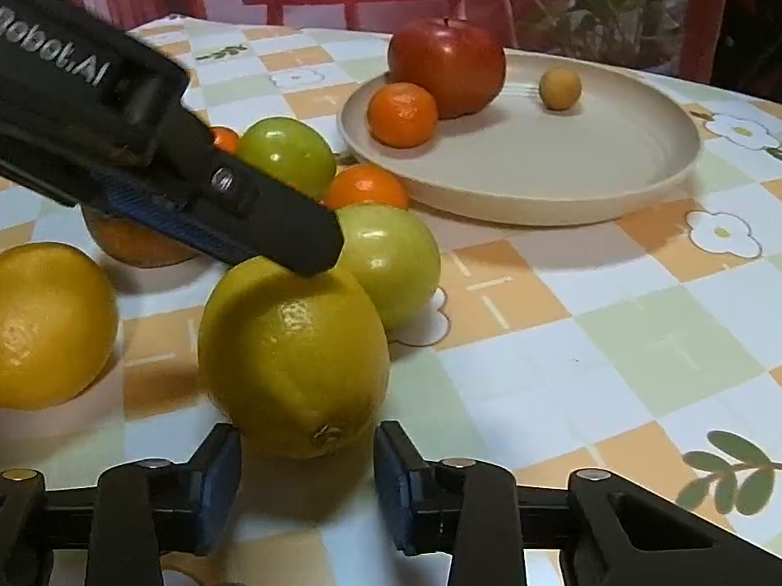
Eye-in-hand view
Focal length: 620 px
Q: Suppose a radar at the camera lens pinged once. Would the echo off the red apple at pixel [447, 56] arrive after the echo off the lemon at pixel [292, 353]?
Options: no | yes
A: yes
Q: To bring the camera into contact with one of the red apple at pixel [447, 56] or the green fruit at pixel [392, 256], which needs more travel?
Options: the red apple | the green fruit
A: the red apple
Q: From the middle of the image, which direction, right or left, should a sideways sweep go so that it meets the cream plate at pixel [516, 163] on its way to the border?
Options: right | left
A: right
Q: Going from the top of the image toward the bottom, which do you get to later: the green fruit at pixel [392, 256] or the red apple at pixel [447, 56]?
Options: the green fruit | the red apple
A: the green fruit
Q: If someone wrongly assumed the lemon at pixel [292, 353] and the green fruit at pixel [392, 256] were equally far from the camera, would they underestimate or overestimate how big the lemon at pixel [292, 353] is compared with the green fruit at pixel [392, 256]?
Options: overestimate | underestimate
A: overestimate
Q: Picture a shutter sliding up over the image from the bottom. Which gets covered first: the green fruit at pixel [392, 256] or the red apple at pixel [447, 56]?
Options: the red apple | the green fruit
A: the green fruit
